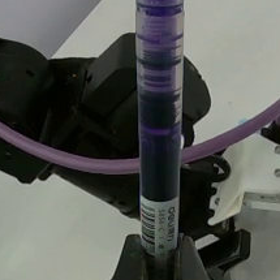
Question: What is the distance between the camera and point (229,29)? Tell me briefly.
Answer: Point (229,29) lies at roughly 726 millimetres from the camera.

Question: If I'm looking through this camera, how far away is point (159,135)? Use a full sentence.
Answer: In this image, the depth of point (159,135) is roughly 110 millimetres.

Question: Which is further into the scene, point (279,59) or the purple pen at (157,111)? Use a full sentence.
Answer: Seen from the camera, of point (279,59) and the purple pen at (157,111) the further one is point (279,59).

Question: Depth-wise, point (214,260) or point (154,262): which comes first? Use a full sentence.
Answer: Comparing point (214,260) with point (154,262), the nearer to the camera is point (154,262).

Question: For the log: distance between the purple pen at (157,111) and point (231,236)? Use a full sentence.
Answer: The actual distance between the purple pen at (157,111) and point (231,236) is close to 274 millimetres.

